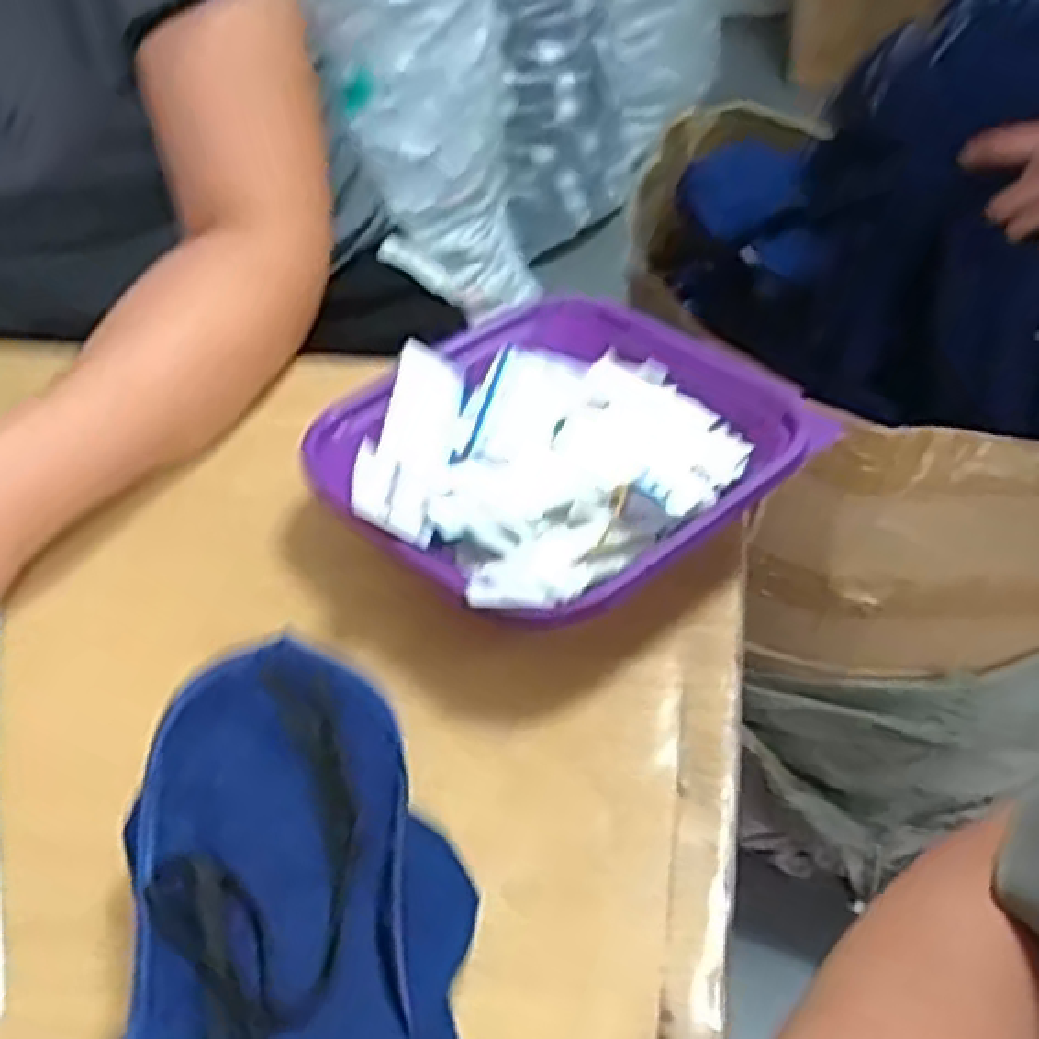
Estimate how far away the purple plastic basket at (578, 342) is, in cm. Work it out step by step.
Edges: (303, 469), (839, 428)
Real size ≈ 24.5 cm
Size in pixels = sqrt((839 - 303)^2 + (469 - 428)^2) = 538 px
Focal length ≈ 1090 px
Distance from the camera = focal length * real size / size in pixels = 1090 * 24.5 / 538 = 49.6 cm
